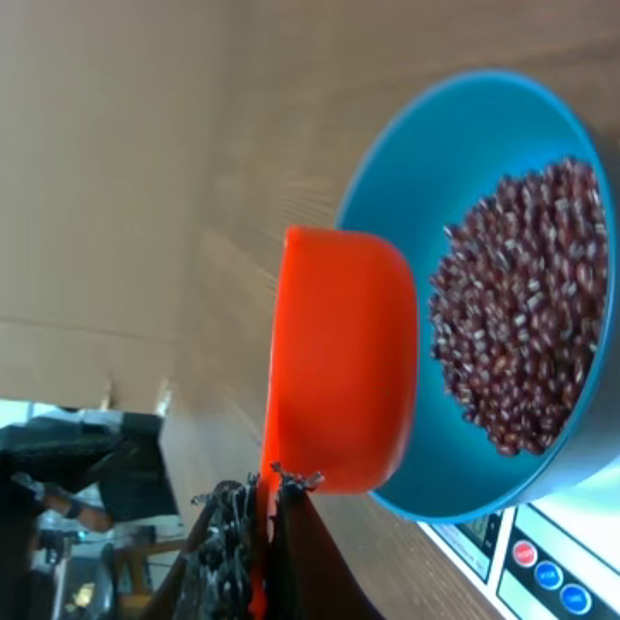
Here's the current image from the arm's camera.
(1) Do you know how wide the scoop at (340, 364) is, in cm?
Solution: 3.2cm
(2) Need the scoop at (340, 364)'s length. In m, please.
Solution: 0.057m
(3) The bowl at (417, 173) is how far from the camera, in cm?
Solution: 26.4cm
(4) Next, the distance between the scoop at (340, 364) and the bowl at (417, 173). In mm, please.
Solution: 177mm
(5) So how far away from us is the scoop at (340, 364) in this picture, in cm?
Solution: 11.4cm
